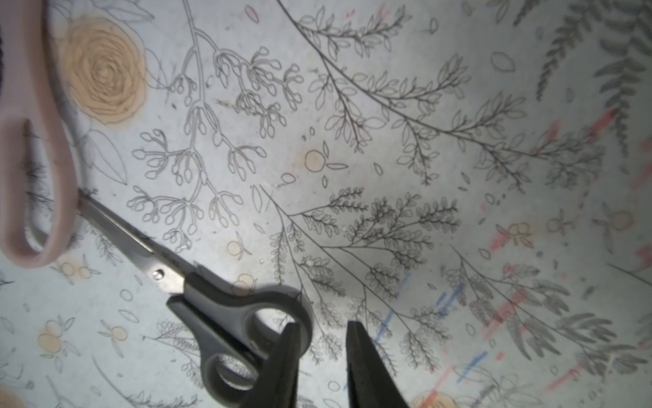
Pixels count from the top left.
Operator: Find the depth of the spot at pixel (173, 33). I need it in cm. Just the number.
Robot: 9.3
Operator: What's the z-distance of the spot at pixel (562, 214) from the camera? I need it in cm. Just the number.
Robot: 9.8
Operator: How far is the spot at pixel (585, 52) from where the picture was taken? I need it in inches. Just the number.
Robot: 3.4
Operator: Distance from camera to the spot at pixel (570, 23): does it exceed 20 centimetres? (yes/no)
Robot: no
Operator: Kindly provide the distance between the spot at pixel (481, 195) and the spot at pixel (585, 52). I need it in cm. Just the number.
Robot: 6.1
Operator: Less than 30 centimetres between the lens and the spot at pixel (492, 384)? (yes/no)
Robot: yes
